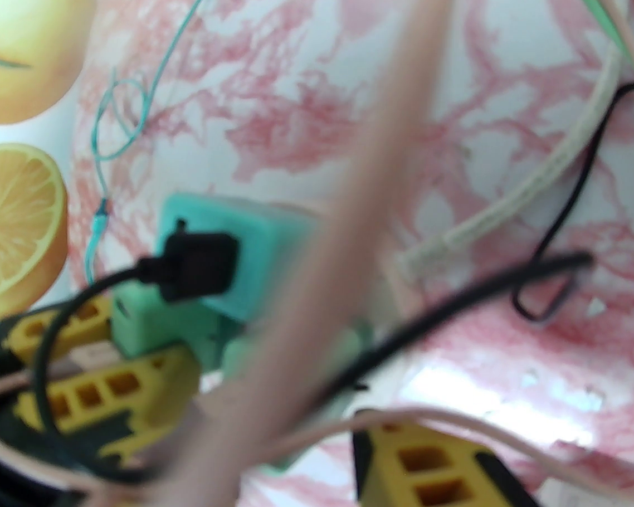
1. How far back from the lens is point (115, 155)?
Maybe 282 millimeters.
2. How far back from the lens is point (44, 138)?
Maybe 412 millimeters.
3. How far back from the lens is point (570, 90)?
Maybe 92 millimeters.
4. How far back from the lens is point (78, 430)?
Maybe 73 millimeters.
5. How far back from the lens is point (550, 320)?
Maybe 108 millimeters.
